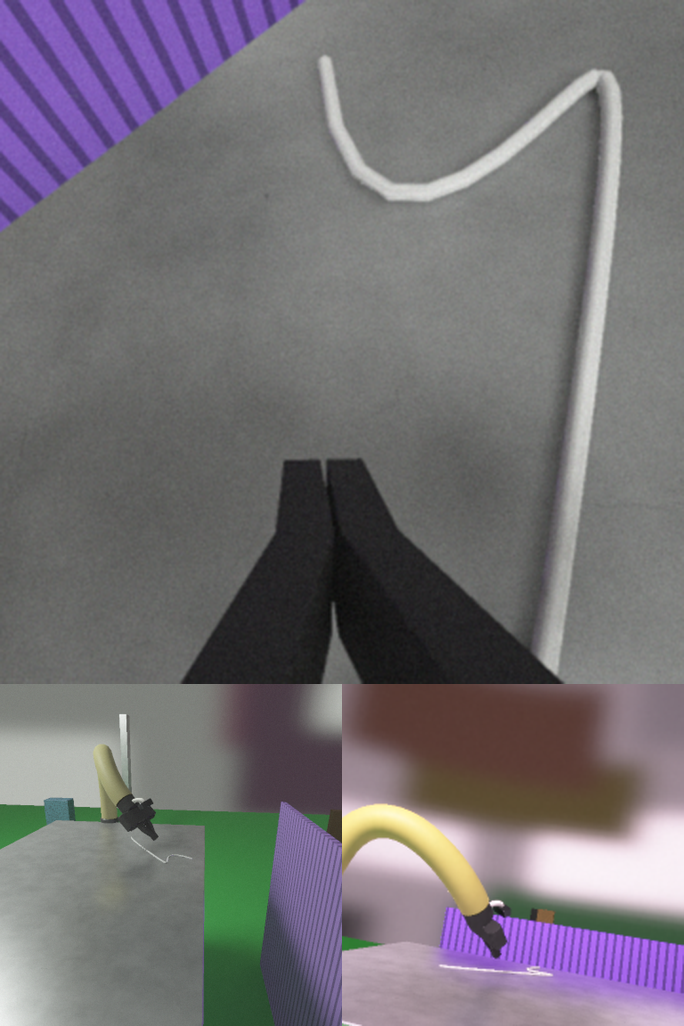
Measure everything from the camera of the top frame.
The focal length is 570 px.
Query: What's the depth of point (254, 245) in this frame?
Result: 19.1 cm, roughly.
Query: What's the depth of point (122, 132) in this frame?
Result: 59.3 cm, roughly.
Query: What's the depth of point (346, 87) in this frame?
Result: 21.6 cm, roughly.
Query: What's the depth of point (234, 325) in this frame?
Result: 17.8 cm, roughly.
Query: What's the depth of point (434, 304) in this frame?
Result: 17.0 cm, roughly.
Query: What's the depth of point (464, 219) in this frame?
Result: 18.2 cm, roughly.
